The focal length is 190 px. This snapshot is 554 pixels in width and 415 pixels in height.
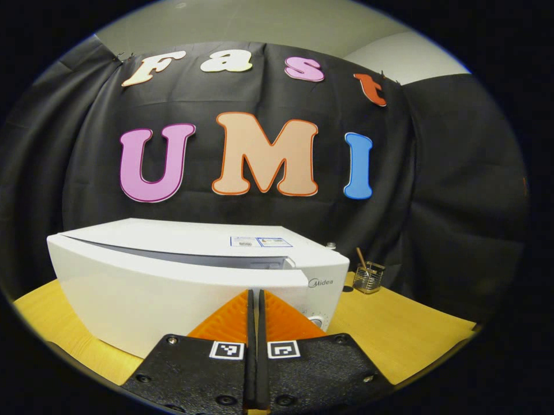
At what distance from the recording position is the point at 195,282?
124 mm

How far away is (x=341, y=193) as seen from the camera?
2.122ft

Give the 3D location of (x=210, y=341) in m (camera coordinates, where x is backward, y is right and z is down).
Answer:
(-0.061, -0.029, 0.072)

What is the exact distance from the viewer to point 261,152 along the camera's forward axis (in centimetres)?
54.7

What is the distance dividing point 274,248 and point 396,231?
0.785 metres

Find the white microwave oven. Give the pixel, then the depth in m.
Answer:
[186, 282], 0.123 m

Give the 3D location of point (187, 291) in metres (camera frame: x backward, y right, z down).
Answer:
(-0.122, -0.070, 0.078)

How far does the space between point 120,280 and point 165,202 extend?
456mm

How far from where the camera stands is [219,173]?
1.737 feet

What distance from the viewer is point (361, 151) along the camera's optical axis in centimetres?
65.4

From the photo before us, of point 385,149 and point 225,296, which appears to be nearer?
point 225,296

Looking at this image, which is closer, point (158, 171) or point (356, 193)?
point (158, 171)

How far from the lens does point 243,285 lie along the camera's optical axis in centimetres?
13.2

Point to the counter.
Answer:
(405, 334)

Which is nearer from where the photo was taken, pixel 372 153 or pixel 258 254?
pixel 258 254

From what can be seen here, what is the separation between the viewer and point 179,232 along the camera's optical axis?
0.274 metres

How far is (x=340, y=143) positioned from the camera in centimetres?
63.3

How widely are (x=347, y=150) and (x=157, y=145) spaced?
2.235 ft

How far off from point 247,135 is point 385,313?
0.724 metres
